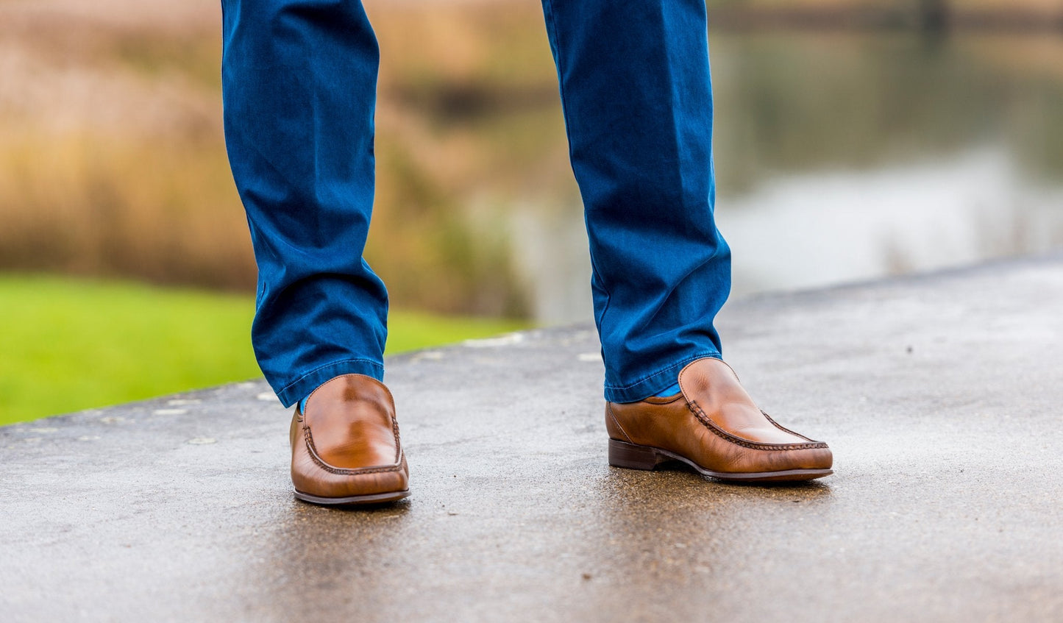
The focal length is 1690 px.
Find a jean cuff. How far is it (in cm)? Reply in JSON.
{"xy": [654, 381], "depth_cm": 195.2}
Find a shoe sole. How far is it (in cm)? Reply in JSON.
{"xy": [664, 456], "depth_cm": 195.6}
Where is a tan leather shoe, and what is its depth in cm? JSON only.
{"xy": [711, 432], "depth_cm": 189.7}
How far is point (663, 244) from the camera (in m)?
1.946
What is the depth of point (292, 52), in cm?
190.1
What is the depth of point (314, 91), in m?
1.914
